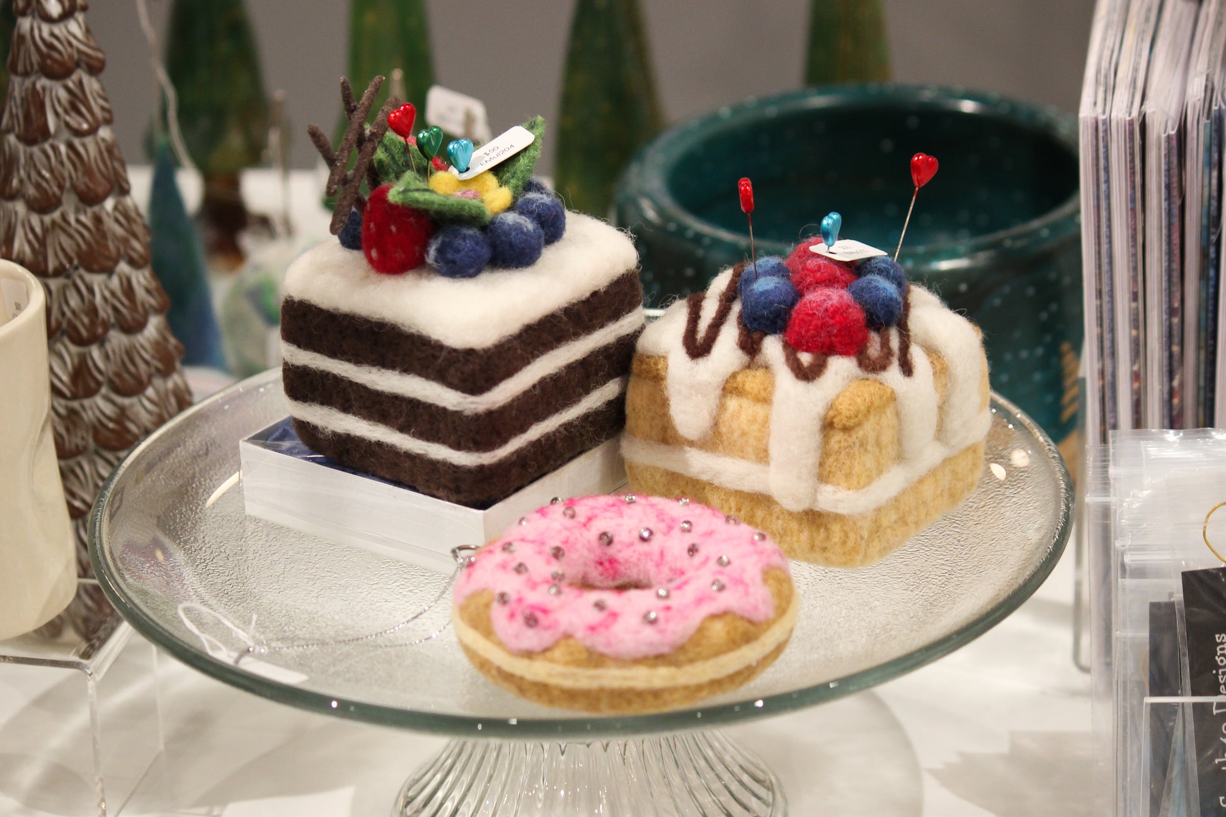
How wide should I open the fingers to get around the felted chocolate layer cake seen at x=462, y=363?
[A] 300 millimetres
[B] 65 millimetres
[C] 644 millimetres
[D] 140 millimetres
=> [B] 65 millimetres
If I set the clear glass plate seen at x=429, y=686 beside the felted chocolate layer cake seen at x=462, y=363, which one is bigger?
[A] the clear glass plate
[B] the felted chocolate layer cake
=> [A] the clear glass plate
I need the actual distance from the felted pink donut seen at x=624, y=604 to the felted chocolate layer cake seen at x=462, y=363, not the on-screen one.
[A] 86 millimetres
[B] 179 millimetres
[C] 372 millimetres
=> [A] 86 millimetres
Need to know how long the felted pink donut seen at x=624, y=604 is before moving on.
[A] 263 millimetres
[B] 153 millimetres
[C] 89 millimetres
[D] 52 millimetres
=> [C] 89 millimetres
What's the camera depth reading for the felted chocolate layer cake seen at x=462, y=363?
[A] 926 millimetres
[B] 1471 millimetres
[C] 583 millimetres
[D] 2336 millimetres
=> [C] 583 millimetres
